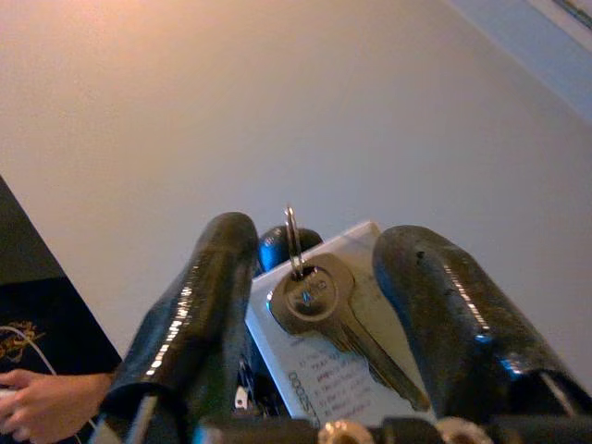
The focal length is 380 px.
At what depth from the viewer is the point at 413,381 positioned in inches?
3.75

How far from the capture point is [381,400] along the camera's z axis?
99mm

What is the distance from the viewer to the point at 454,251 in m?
0.076

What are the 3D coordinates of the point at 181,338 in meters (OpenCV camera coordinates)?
(-0.018, 0.019, 0.059)

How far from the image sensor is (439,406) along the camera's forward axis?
71mm

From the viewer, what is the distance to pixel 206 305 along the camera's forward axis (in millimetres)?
63

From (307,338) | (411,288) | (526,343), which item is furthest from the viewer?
(307,338)

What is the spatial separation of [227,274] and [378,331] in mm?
51

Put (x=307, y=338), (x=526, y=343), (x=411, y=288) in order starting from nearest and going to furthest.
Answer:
(x=526, y=343), (x=411, y=288), (x=307, y=338)

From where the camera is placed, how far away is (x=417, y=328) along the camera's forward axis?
78mm

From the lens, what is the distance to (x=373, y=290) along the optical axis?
0.348ft

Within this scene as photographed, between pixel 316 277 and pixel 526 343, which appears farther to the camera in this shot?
pixel 316 277

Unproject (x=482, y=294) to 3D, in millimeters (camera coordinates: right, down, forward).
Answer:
(32, 13, 65)

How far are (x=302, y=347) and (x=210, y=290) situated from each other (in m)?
0.049

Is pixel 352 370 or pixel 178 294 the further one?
pixel 352 370

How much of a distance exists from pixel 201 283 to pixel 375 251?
0.159ft

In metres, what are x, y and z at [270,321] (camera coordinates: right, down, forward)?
(-0.007, 0.030, 0.108)

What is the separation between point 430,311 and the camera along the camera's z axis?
7.3 centimetres

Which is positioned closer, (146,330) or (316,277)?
(146,330)

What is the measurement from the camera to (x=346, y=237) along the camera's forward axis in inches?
4.47

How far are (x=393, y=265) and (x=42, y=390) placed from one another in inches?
26.60
